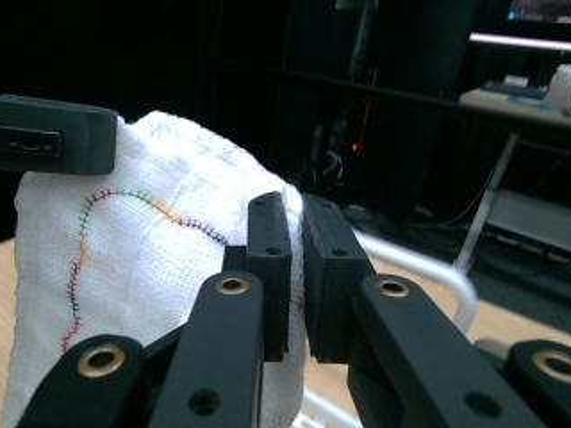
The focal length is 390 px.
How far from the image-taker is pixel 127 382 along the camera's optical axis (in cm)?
4.8

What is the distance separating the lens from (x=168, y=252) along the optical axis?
0.401ft

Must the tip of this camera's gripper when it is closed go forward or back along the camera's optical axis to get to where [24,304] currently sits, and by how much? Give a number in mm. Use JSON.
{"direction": "forward", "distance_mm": 24}

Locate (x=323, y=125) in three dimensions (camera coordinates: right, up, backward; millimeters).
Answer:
(175, 410, -1821)

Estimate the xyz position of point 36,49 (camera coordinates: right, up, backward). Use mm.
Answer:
(-650, 432, -962)

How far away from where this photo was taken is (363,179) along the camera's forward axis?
2176 millimetres

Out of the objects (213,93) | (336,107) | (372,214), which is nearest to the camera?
(213,93)

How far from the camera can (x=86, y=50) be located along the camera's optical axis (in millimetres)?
1068

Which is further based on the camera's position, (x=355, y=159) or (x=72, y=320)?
(x=355, y=159)

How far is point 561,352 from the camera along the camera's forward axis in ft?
0.189

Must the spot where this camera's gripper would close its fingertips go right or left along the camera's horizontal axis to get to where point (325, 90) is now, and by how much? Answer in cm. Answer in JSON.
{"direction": "right", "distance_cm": 12.0}

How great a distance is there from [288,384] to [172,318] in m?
0.040

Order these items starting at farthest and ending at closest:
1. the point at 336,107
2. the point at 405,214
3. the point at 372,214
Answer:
the point at 372,214 → the point at 336,107 → the point at 405,214

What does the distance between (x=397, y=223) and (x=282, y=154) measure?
0.596 meters

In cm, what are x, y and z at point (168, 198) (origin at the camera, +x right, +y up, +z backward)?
(-4.2, 0.5, -13.8)

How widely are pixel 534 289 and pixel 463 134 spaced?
74.2cm

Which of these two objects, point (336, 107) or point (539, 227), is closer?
point (539, 227)

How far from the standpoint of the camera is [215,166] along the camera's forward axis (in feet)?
0.451

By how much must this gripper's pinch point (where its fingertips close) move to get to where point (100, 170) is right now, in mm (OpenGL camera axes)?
(-65, 22, -19)

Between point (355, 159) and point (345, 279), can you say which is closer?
point (345, 279)

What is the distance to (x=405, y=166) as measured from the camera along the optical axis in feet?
5.557

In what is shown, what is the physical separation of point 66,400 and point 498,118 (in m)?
1.104

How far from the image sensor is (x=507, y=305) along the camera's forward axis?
4.995 ft

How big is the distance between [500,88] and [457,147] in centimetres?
63.9

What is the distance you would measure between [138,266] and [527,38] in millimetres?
1603

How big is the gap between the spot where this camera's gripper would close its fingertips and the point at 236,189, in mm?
28

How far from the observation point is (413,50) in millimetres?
1609
